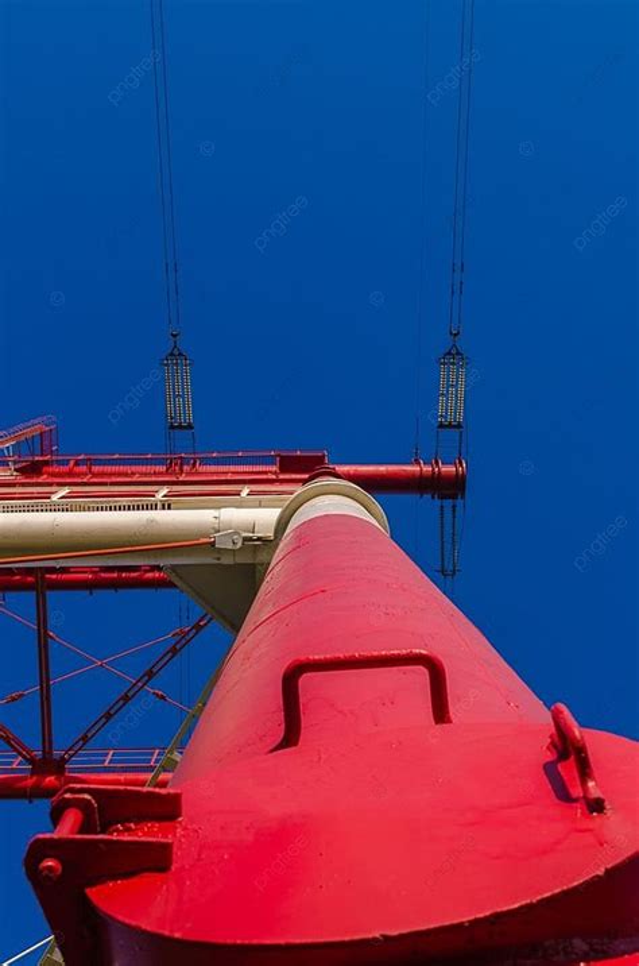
the red handle bracket at column 357, row 665 distance from lens = 1.91 m
distance from camera to the spot at pixel column 436, row 825 = 1.42 m
straight-line distance the red handle bracket at column 357, row 665 to the spot at pixel column 554, row 814 = 0.55 m
